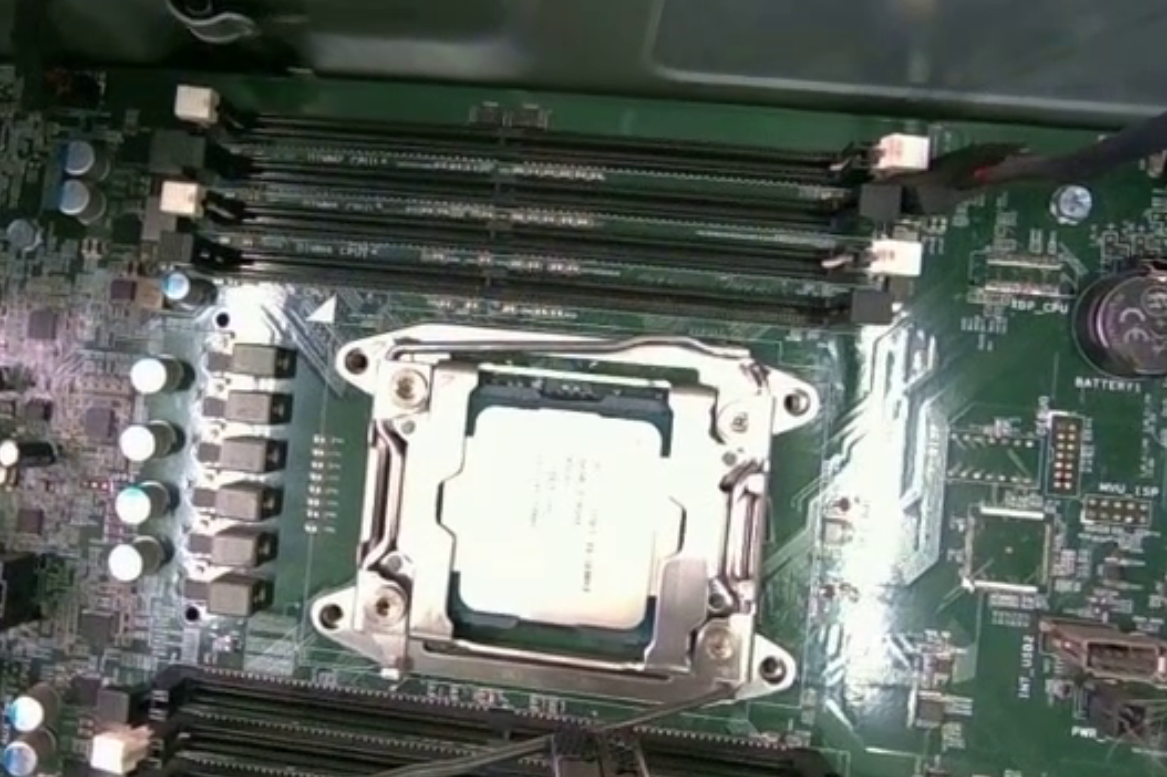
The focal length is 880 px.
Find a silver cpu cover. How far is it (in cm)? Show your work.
Pixel: (565, 525)
Edges: (365, 492), (764, 528)
Apparent span = sqrt((764 - 365)^2 + (528 - 492)^2) = 401 px
Real span: about 8.3 cm
Distance from the camera = focal length * real span / apparent span = 880 * 8.3 / 401 = 18.2 cm
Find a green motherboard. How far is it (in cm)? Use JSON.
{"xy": [973, 490], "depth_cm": 18.0}
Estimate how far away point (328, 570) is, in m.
0.194
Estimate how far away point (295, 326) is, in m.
0.196
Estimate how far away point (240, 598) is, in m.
0.189
